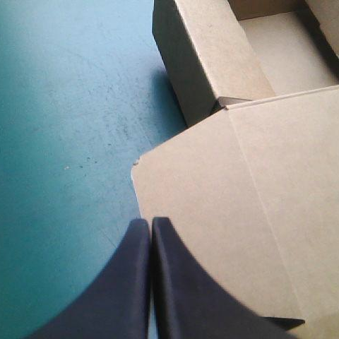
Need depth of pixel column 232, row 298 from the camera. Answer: 7.2 centimetres
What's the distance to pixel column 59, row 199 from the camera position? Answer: 36.1 centimetres
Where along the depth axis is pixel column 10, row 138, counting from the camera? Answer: 39.8 centimetres
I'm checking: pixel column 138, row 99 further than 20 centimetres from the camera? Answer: Yes
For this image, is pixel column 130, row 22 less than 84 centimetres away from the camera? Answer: Yes
